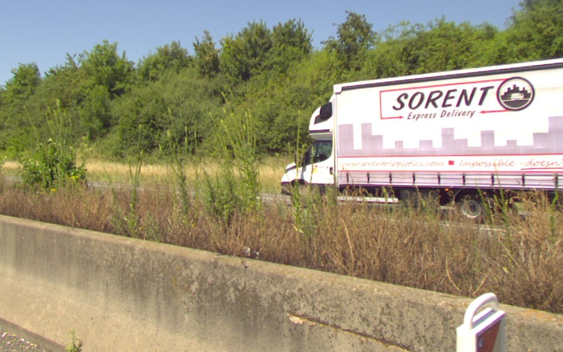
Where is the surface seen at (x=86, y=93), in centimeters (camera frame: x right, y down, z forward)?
(-1774, -727, 4540)

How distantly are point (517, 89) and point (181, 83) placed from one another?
92.1 feet

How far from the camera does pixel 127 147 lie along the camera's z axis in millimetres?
36845

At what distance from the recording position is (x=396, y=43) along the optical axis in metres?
29.5

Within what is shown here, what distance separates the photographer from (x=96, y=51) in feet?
154

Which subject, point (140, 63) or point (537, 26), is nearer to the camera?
point (537, 26)

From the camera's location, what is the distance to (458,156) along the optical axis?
1358cm

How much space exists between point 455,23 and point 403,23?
2.69 m

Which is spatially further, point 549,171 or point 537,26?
point 537,26

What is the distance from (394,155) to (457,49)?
50.4 feet

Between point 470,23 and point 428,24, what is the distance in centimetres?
623

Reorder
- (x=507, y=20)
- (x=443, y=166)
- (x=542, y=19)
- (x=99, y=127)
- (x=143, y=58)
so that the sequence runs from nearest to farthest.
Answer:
(x=443, y=166) < (x=542, y=19) < (x=507, y=20) < (x=99, y=127) < (x=143, y=58)

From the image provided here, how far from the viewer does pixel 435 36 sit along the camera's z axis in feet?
94.0

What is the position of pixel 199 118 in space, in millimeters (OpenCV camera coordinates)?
(-5417, -3621, 33574)

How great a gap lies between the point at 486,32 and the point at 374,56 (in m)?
6.20

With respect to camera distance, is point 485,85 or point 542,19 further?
point 542,19

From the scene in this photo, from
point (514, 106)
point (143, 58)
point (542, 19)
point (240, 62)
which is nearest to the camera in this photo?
point (514, 106)

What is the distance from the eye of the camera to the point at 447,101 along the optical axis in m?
13.7

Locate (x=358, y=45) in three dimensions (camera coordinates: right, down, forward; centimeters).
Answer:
(441, -735, 3039)

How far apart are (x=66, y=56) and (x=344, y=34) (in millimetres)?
30507

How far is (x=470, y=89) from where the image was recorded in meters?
13.4

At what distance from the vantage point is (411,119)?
14.2 meters

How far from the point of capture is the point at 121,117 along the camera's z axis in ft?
134
